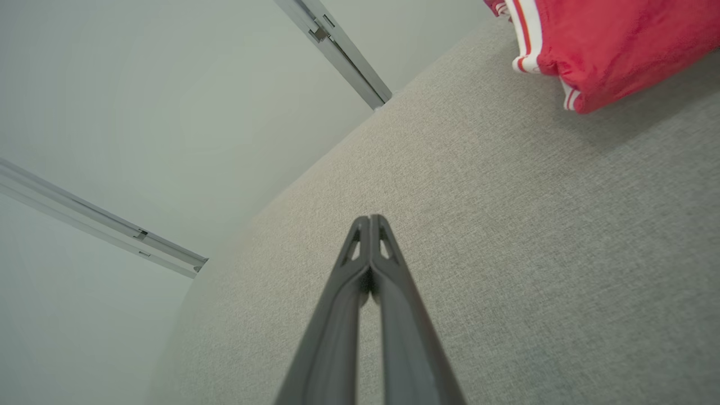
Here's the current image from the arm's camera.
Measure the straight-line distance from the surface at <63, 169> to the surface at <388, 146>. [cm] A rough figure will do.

113

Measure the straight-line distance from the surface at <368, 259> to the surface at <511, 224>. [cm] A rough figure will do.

15

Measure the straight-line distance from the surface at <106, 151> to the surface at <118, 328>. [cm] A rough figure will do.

55

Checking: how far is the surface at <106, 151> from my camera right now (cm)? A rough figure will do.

84

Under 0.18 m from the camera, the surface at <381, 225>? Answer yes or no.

Yes.

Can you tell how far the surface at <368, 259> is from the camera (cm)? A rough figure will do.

8

